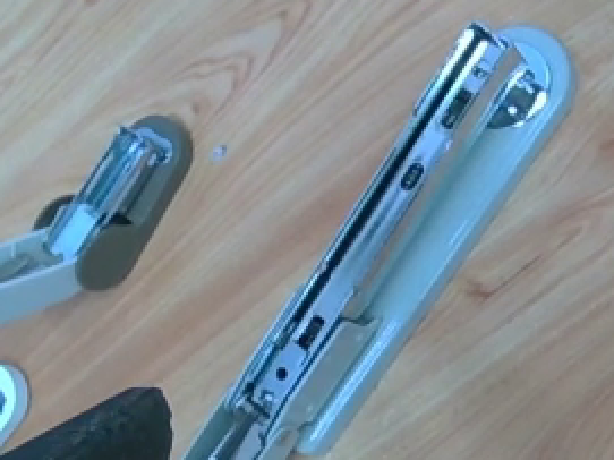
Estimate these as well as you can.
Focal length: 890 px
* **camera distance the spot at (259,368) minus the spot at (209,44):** -6.7 centimeters.
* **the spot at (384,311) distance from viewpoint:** 27.7 centimeters.
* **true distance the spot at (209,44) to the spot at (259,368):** 13.1 centimeters.
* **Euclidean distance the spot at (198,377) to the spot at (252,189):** 6.9 centimeters.
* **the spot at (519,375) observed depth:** 26.2 centimeters.
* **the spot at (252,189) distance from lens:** 32.1 centimeters.
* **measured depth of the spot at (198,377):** 31.5 centimeters.
